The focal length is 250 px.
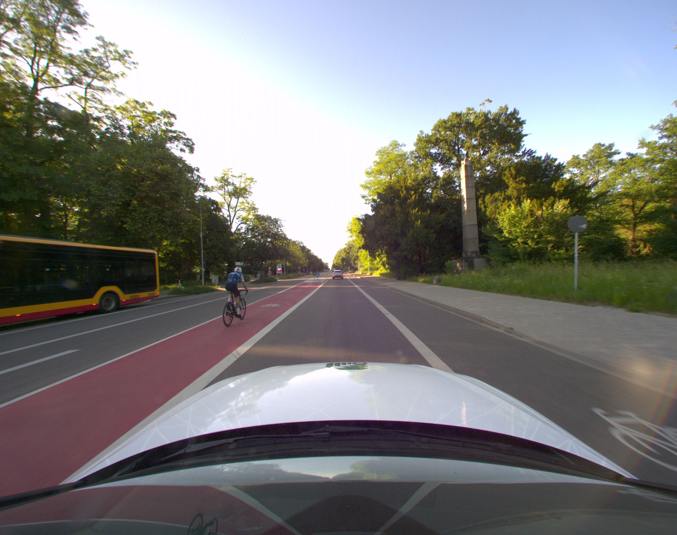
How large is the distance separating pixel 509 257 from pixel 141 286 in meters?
26.4

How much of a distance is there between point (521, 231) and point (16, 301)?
30728 millimetres

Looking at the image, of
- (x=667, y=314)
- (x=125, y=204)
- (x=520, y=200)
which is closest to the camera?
(x=667, y=314)

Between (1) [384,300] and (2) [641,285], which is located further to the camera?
(1) [384,300]

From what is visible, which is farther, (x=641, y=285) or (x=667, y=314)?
(x=641, y=285)

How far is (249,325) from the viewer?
7073 millimetres

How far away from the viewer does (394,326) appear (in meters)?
6.68

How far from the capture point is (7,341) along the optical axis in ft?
22.6

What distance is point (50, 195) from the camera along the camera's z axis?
650 inches

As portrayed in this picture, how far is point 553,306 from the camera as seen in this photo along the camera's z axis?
801 centimetres

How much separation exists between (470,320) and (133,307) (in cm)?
1686

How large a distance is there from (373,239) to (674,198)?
131ft

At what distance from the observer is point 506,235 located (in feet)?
70.6

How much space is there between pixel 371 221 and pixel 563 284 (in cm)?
1872

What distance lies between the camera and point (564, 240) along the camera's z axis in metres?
20.0

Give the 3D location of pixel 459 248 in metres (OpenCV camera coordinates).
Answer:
(14.02, -2.07, 30.45)

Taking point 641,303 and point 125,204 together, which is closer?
point 641,303

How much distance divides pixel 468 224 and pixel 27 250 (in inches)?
1128

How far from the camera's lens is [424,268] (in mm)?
32621

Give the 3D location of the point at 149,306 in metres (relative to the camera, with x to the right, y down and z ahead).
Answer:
(-10.92, 2.23, 14.26)

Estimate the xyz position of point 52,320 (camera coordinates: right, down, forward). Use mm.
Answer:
(-11975, 2236, 10439)

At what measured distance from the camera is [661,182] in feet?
111

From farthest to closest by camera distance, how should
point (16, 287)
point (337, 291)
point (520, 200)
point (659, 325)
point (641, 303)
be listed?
point (520, 200) → point (337, 291) → point (16, 287) → point (641, 303) → point (659, 325)
